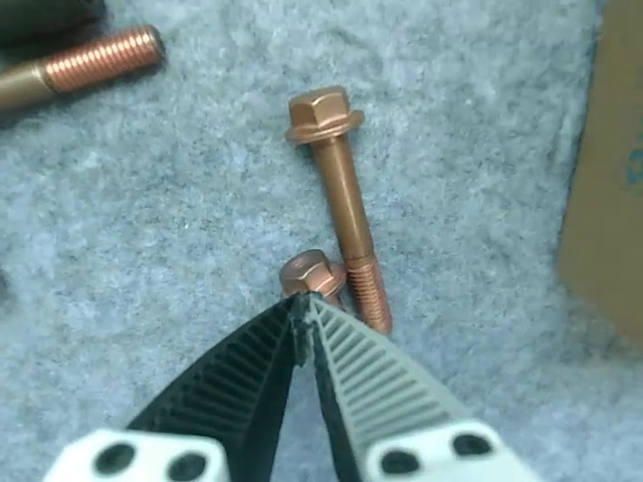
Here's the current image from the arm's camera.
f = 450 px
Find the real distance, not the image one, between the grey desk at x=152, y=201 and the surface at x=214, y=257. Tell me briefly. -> Best guess: 2.4 cm.
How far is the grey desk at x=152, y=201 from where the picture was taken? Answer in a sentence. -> I'd estimate 12.9 cm.
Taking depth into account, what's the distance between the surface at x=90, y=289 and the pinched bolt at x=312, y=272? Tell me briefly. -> Roughly 6.9 cm in a straight line.
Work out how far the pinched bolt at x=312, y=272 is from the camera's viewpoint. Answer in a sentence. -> It's 12.4 cm away.
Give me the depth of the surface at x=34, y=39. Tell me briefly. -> Estimated at 10.8 cm.
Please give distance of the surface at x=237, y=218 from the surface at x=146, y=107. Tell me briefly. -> Looks like 3.8 cm.
